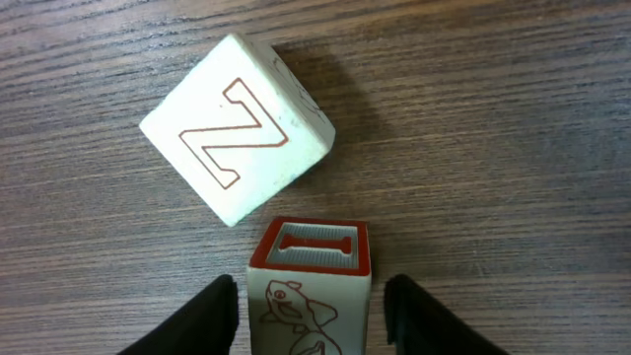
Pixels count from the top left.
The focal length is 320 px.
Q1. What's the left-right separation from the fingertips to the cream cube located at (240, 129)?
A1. Measured left/right from the fingertips, the cream cube located at (240, 129) sits 1.5 centimeters to the left.

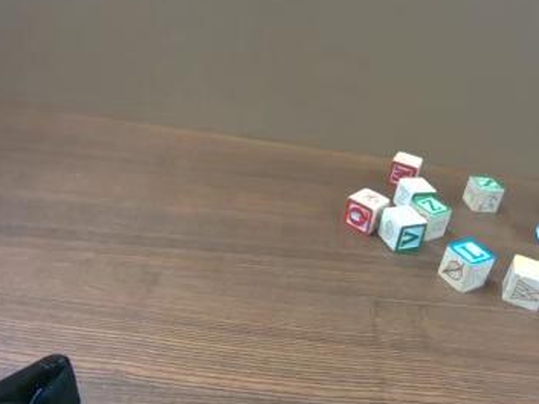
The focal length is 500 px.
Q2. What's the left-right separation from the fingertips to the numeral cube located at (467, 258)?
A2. Measured left/right from the fingertips, the numeral cube located at (467, 258) sits 11.9 centimeters to the right.

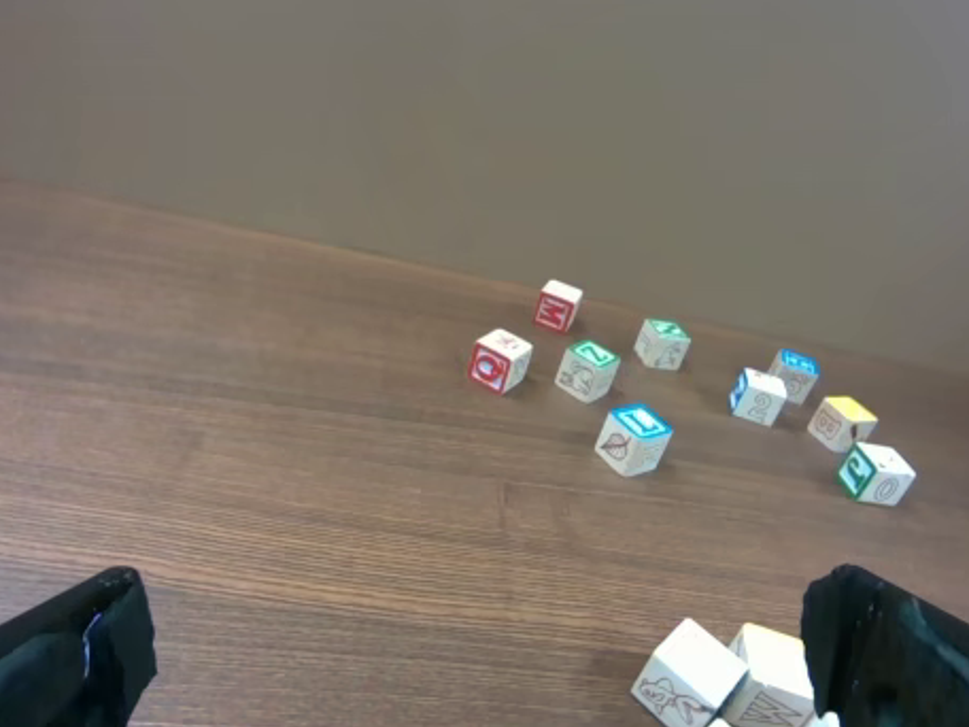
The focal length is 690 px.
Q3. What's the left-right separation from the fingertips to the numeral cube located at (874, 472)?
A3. Measured left/right from the fingertips, the numeral cube located at (874, 472) sits 25.1 centimeters to the right.

